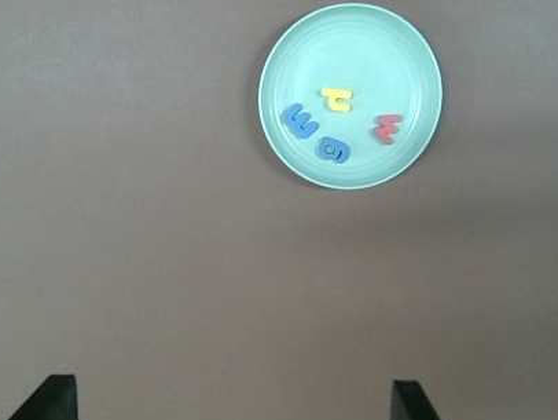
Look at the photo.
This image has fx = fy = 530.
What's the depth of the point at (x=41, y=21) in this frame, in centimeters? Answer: about 58.1 cm
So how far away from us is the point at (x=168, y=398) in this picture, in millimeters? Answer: about 685 mm
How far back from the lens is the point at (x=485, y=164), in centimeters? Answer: about 62.4 cm
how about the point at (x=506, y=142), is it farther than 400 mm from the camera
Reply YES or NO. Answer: YES
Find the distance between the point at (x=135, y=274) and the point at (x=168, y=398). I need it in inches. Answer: about 6.7 in
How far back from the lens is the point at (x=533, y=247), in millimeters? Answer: about 647 mm
